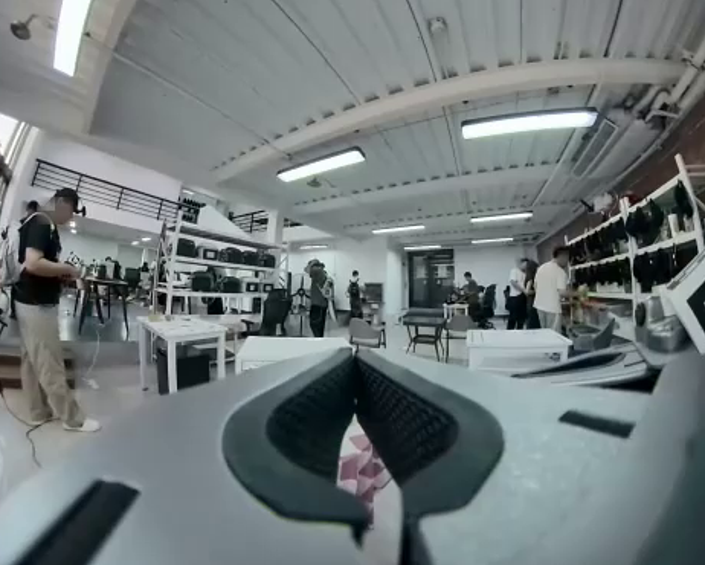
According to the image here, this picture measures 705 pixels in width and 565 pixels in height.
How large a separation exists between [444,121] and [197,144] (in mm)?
2961

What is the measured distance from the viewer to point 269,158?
7.806 ft

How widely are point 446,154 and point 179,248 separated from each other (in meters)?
3.56

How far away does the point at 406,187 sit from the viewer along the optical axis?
3532 mm

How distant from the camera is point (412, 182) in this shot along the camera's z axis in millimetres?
3448

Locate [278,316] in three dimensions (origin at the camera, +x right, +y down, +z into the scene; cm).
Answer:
(-99.9, 48.2, 307.8)

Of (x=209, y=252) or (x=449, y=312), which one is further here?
(x=449, y=312)

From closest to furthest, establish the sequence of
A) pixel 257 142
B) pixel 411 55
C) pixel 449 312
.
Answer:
pixel 411 55, pixel 257 142, pixel 449 312

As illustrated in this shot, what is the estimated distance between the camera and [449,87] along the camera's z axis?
135.3cm

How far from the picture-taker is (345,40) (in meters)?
1.06

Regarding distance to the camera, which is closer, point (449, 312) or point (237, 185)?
point (237, 185)

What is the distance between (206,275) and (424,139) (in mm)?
3211

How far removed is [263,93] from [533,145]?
125.14 inches

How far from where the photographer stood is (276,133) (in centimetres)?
217.4

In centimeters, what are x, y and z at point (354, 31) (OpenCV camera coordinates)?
(1.4, -165.0, 97.9)

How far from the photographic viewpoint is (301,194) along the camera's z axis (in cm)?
402.4

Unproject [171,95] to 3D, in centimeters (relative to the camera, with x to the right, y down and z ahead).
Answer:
(-172.7, -166.2, 136.3)

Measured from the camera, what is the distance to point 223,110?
1.71 meters

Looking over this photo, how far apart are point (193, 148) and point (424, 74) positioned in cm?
287.1

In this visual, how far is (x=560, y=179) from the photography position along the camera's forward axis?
267.2cm

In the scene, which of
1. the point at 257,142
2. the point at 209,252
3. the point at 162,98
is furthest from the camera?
the point at 209,252

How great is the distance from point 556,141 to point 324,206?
153.69 inches

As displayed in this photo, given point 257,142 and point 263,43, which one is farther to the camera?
point 257,142
